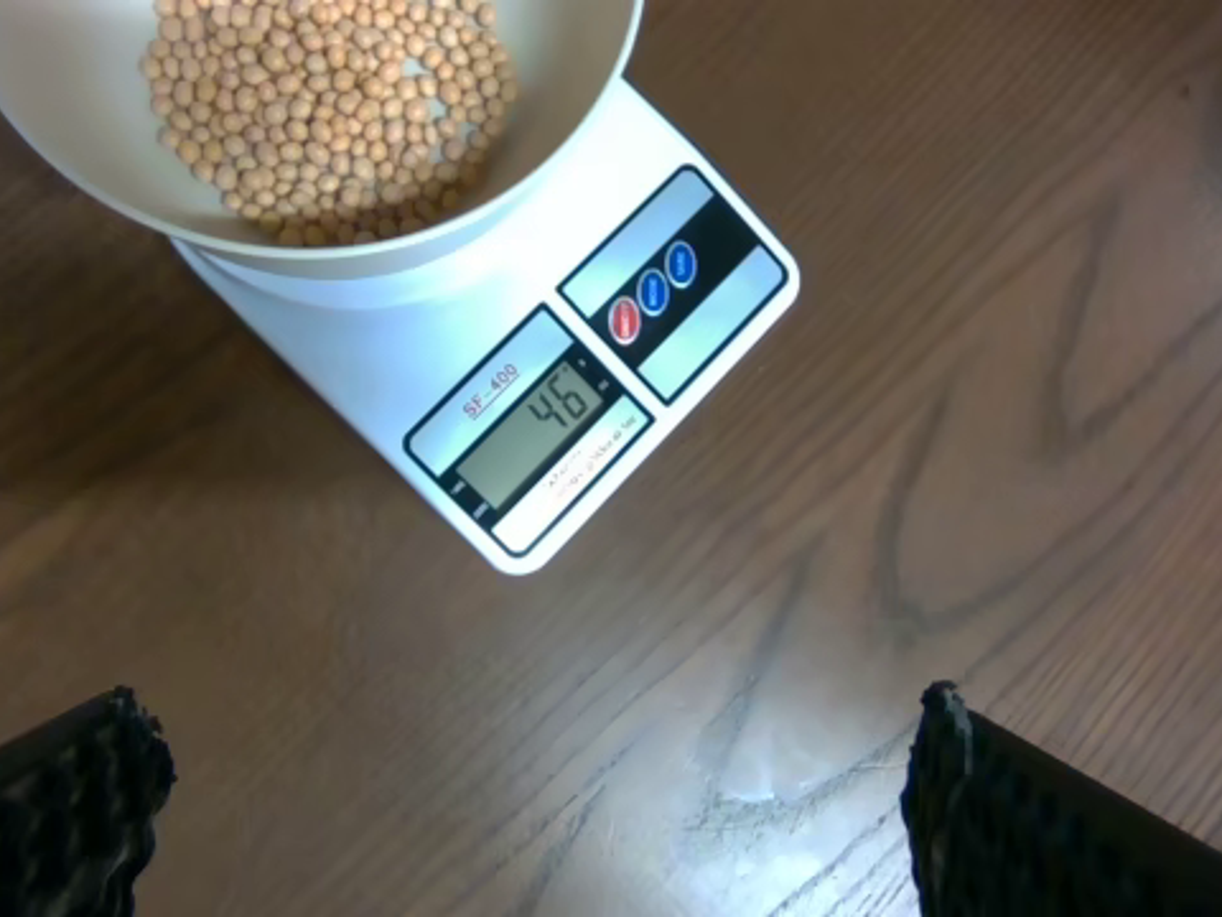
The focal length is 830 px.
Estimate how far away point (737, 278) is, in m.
0.291
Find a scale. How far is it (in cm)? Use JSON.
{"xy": [518, 360], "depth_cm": 27.5}
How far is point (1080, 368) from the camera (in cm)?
31.8
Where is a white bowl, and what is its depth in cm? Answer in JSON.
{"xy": [54, 49], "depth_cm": 21.8}
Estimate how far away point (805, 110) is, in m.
0.320
